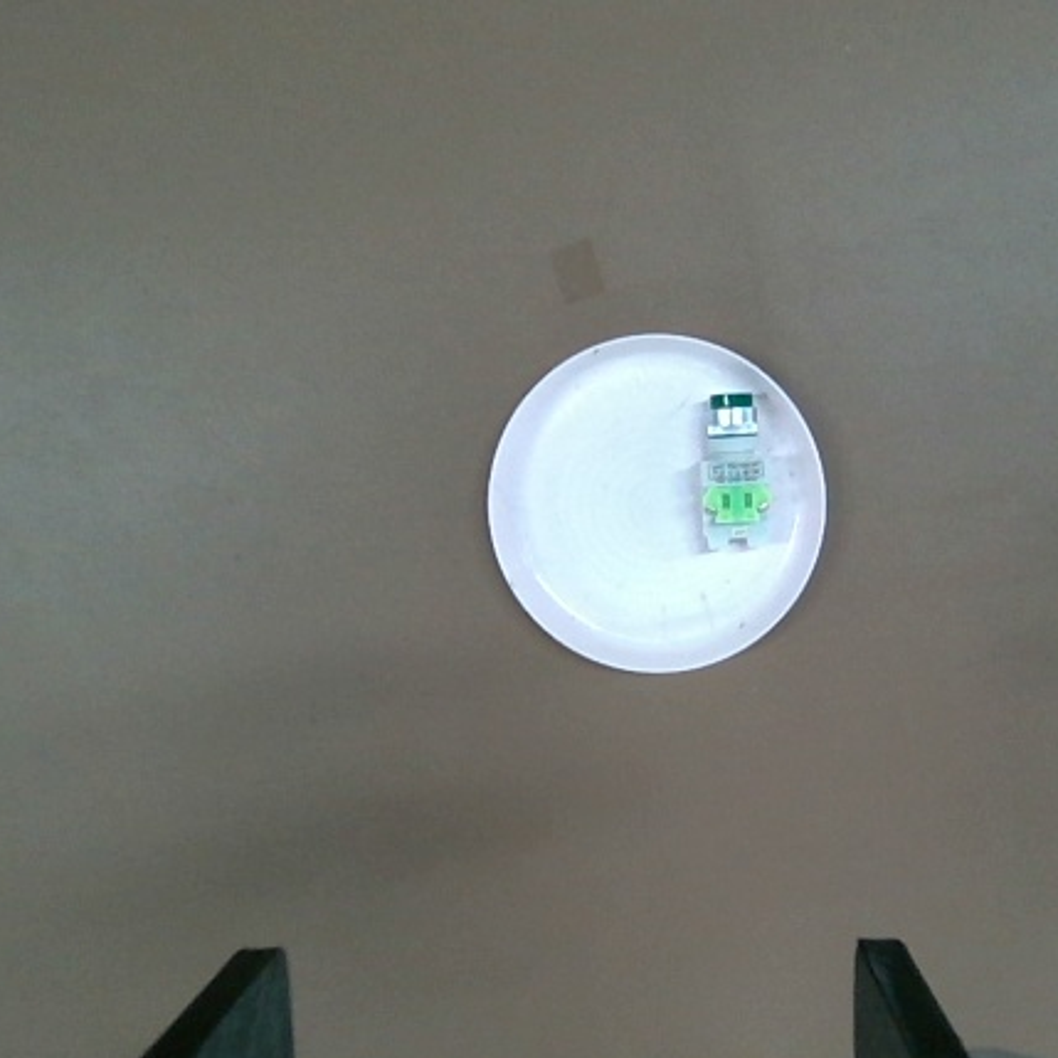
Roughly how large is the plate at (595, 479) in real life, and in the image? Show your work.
Real span ~ 18.7 cm
Edges: (657, 336), (657, 672)
Span in the image = 672 - 336 = 336 px
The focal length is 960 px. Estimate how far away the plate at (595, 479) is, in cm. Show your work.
Distance from the camera = focal length * real span / span in the image = 960 * 18.7 / 336 = 53.4 cm
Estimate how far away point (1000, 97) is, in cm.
50.6
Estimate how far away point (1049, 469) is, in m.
0.533
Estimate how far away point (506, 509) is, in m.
0.536
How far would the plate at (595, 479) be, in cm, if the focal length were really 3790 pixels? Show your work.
Distance from the camera = focal length * real span / span in the image = 3790 * 18.7 / 336 = 210.9 cm
